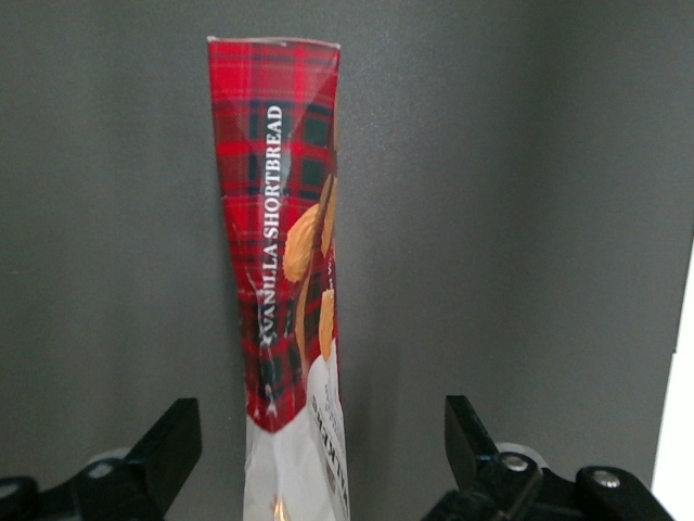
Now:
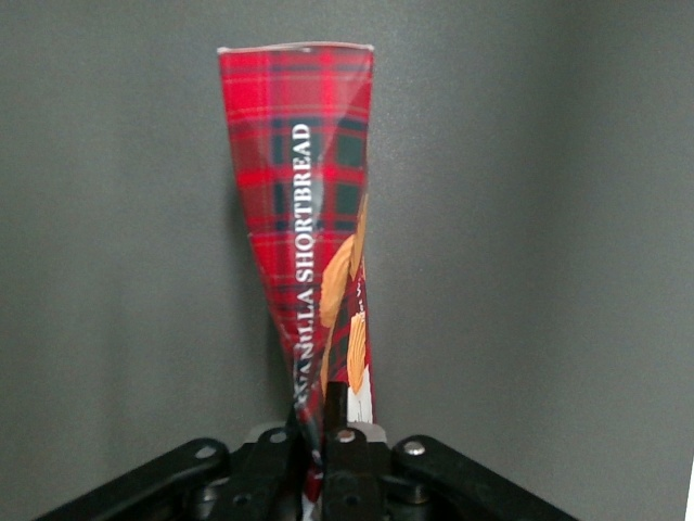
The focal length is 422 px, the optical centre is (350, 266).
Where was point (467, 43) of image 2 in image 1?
[454, 43]
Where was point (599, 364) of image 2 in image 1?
[574, 341]
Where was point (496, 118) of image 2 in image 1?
[480, 113]
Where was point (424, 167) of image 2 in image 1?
[413, 157]
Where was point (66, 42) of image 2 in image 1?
[87, 39]
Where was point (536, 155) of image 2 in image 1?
[516, 147]
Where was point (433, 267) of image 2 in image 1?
[420, 249]
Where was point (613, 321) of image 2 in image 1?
[587, 302]
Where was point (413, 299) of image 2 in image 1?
[402, 278]
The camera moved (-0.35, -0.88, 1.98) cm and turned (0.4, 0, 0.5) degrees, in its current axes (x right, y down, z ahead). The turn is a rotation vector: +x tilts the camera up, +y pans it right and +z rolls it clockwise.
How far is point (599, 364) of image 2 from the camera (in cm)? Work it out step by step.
In image 1: (574, 341)
Lens distortion: small
Without the rotation = (574, 341) rotated by (-0.4, 0, -0.5) degrees = (575, 342)
Disparity in x = 575 - 599 = -24 px
Pixels from centre = 575 - 350 = 225 px
Depth = (focal length * move right - pixels from centre * move ahead) / disparity = (422 * (-0.35) - 225 * 1.98) / (-24) = (-147.7 - 445.5) / (-24) = -593.2 / (-24) = 24.7 cm
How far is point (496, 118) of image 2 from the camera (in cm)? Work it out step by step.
In image 1: (480, 113)
Lens distortion: small
Without the rotation = (480, 113) rotated by (-0.4, 0, -0.5) degrees = (478, 115)
Disparity in x = 478 - 496 = -18 px
Pixels from centre = 478 - 350 = 128 px
Depth = (focal length * move right - pixels from centre * move ahead) / disparity = (422 * (-0.35) - 128 * 1.98) / (-18) = (-147.7 - 253.44) / (-18) = -401.14 / (-18) = 22.3 cm
